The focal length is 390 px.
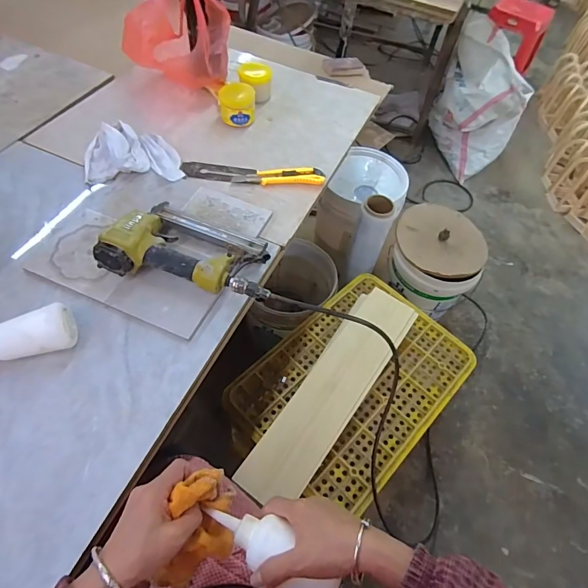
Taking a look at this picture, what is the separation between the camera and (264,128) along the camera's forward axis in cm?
90.7

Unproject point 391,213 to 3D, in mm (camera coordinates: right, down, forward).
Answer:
(278, -230, 1122)

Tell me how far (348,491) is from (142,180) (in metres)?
0.774

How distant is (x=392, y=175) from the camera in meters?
1.330

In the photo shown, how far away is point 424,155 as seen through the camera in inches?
79.34

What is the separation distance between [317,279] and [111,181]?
0.767 meters

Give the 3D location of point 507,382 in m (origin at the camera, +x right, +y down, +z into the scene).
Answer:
(0.729, 0.303, 1.340)

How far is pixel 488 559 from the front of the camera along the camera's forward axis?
3.479 feet

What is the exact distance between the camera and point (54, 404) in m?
0.517

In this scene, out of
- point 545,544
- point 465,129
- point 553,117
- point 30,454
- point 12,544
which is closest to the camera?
point 12,544

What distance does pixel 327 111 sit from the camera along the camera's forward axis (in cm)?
97.1

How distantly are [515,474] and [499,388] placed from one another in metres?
0.272

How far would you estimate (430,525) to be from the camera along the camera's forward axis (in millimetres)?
1075

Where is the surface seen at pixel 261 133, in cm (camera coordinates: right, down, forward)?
(-7.3, -36.7, 89.9)

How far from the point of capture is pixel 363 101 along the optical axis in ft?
3.270

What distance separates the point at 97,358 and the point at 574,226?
6.886 ft

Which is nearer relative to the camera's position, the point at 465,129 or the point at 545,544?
the point at 545,544

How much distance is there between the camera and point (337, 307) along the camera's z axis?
44.27 inches

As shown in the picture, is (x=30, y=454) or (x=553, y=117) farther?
(x=553, y=117)

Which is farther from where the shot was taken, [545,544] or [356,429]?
[545,544]

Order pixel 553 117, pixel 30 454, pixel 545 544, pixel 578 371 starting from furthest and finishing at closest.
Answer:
1. pixel 553 117
2. pixel 578 371
3. pixel 545 544
4. pixel 30 454

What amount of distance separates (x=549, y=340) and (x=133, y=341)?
1526 mm

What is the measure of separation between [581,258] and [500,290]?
0.517 metres
